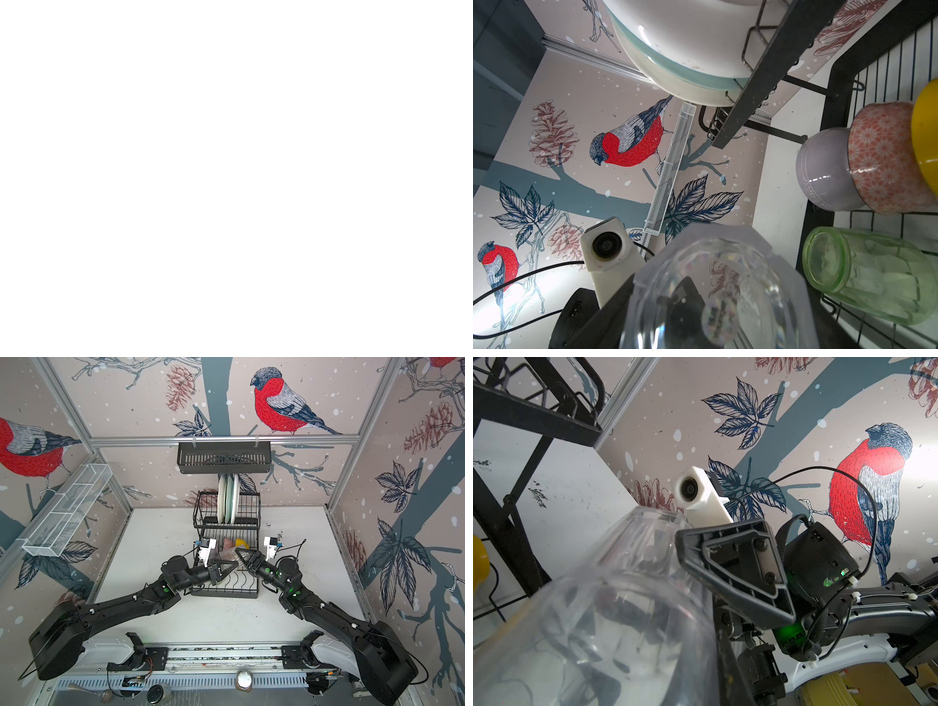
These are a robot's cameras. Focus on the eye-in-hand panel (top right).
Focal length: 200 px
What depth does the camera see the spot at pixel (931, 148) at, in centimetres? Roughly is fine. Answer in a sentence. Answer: Seen from the camera, the spot at pixel (931, 148) lies at a depth of 13 cm.
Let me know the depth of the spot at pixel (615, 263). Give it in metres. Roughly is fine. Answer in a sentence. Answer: Measured from the camera, the spot at pixel (615, 263) is 0.17 m away.
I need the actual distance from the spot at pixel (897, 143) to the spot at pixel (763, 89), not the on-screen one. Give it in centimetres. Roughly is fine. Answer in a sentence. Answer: The spot at pixel (897, 143) and the spot at pixel (763, 89) sit about 13 cm from each other.
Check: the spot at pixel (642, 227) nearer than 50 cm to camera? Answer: no
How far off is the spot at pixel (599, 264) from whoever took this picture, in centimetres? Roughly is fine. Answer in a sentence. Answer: Along the camera's viewing axis, the spot at pixel (599, 264) is 16 cm out.
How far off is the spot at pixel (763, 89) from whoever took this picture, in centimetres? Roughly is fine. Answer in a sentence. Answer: The distance from the camera to the spot at pixel (763, 89) is 14 cm.
